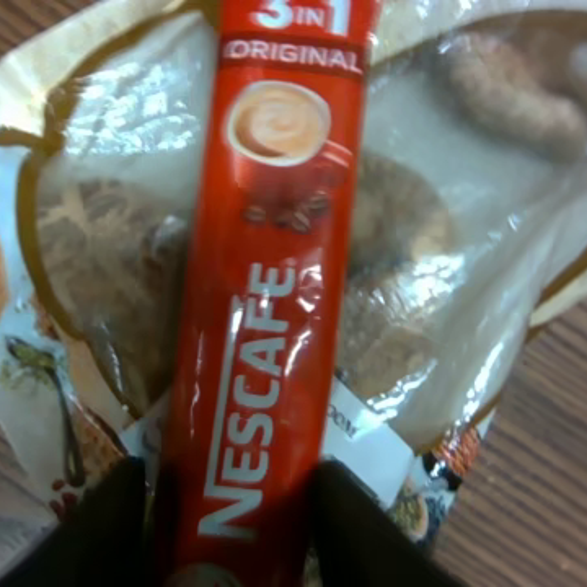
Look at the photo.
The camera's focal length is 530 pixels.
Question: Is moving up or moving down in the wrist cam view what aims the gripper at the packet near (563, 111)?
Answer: up

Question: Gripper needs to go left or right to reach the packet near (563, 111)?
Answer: right

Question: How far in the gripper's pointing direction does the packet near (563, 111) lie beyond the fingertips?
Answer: 4.5 cm

